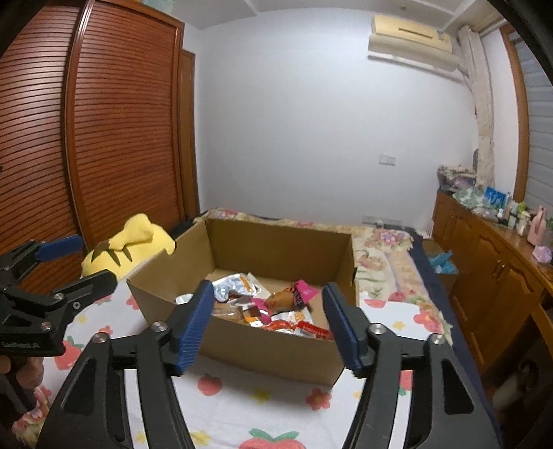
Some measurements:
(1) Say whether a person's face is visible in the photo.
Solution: No, no face is visible.
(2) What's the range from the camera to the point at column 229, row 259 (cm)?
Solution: 47.7 centimetres
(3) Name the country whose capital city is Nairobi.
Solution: Nairobi is the capital of Kenya.
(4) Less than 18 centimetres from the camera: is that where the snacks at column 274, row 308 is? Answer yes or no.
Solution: no
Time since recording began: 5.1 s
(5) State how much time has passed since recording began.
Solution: 5.1 seconds have passed since recording began.
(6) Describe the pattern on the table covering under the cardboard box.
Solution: It is white with a print of red and yellow fruit, including strawberries.
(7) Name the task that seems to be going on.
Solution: Packing or unpacking packaged items from a box
